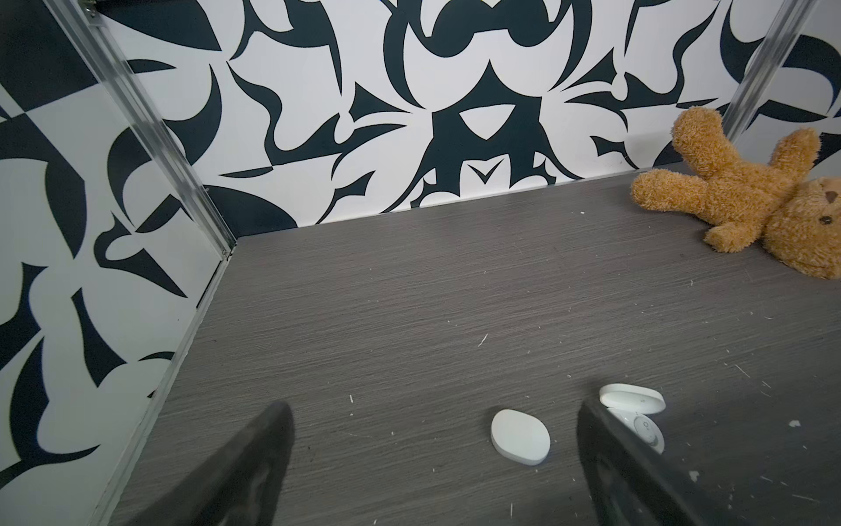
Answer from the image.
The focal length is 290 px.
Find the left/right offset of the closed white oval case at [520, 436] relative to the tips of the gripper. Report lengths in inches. right by 3.7
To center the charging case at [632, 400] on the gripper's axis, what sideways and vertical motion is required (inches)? right by 8.5, down by 7.3
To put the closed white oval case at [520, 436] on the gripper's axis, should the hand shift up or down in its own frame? down
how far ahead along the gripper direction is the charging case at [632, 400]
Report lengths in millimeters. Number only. 149
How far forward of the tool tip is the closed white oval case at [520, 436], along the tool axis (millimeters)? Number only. 130
